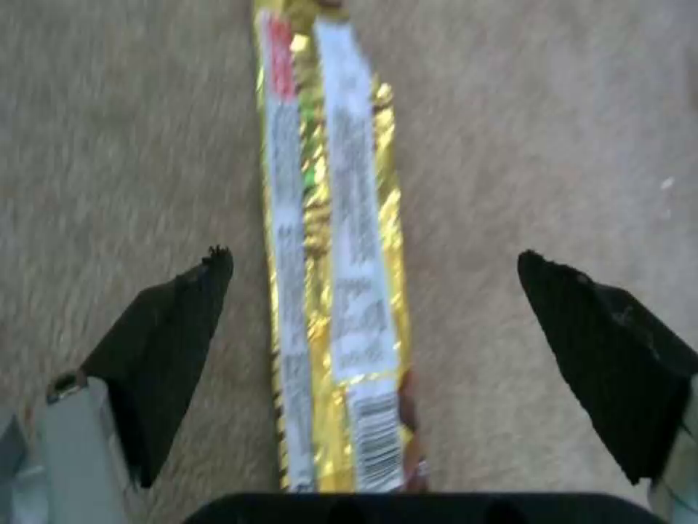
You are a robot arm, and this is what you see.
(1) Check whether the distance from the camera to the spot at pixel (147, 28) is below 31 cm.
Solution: yes
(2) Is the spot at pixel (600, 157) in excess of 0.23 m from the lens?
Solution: yes
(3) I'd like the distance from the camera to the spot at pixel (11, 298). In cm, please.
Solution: It's 12.4 cm away.
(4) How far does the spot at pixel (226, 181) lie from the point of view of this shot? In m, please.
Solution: It's about 0.165 m away.
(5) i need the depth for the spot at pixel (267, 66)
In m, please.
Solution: Close to 0.176 m.
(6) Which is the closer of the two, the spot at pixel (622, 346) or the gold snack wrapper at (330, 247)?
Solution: The closer one is the spot at pixel (622, 346).
